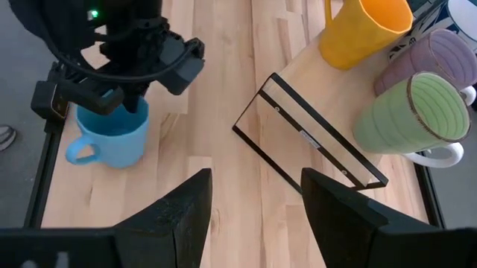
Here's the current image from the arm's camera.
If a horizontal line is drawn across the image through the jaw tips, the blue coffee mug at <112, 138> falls above it.
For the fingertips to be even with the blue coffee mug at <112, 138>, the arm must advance 17.2 cm.
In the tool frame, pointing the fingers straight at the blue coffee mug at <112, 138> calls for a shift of 16.0 cm left and 4.8 cm down.
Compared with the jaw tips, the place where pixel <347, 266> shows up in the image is lower.
